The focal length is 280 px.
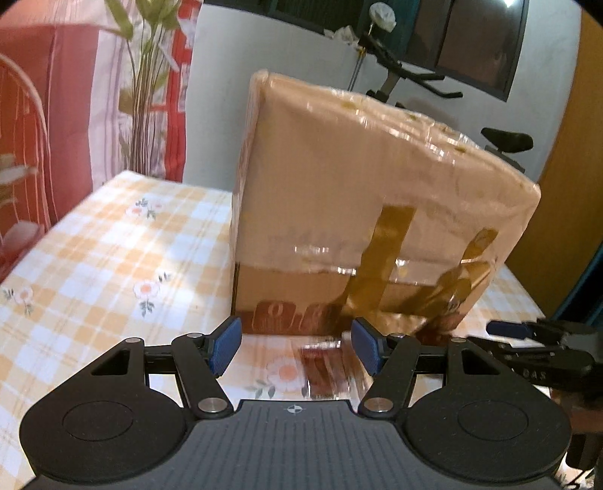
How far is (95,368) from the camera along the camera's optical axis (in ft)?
0.215

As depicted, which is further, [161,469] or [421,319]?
[421,319]

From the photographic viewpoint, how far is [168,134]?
0.653m

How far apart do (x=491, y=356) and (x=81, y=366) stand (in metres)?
0.287

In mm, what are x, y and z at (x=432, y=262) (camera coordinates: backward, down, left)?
(-234, 6, -124)

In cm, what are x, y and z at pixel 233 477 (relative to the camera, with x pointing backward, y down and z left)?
(-3.8, 4.0, 1.1)

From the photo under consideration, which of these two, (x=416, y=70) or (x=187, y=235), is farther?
(x=416, y=70)

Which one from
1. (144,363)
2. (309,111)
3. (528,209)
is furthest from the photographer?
(528,209)

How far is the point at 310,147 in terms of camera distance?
16.0 cm

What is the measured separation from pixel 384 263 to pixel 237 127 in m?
1.157

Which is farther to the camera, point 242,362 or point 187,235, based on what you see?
point 187,235

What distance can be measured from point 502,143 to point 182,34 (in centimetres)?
114.7

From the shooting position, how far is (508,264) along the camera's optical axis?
2.363 ft

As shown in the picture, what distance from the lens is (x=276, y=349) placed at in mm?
259

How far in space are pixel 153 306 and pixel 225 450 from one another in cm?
25.7

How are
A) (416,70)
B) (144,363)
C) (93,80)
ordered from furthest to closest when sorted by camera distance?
(416,70) → (93,80) → (144,363)

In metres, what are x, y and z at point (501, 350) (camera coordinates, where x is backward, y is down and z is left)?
(-0.188, 0.083, -0.180)

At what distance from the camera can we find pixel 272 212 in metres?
0.185

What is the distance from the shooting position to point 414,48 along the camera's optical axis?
1260 mm

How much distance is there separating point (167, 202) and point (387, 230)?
36.3 centimetres

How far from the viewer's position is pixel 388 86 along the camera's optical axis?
111.2 cm

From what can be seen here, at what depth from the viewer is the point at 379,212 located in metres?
0.194

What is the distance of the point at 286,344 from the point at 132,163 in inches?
22.13
